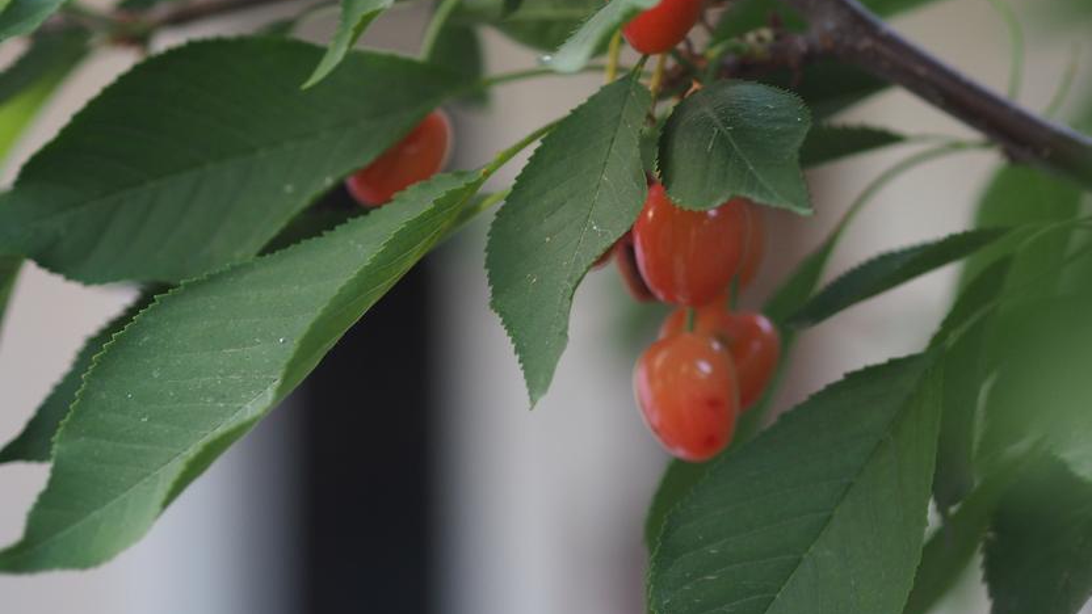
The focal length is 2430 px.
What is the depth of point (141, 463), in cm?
33.6
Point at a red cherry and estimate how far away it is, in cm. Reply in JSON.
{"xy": [687, 395], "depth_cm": 41.4}
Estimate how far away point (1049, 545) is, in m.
0.379
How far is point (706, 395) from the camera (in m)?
0.414
